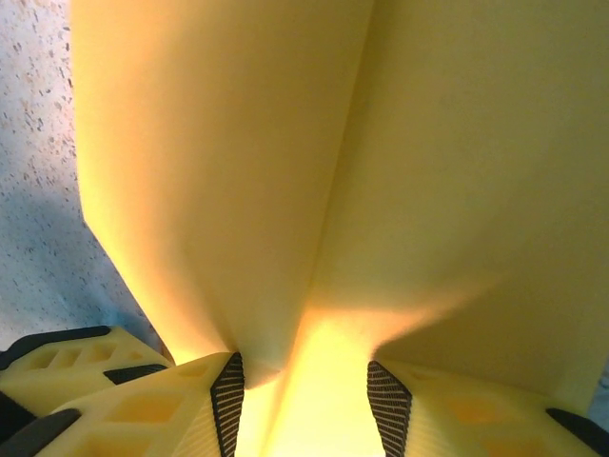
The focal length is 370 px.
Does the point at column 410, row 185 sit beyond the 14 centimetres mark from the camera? no
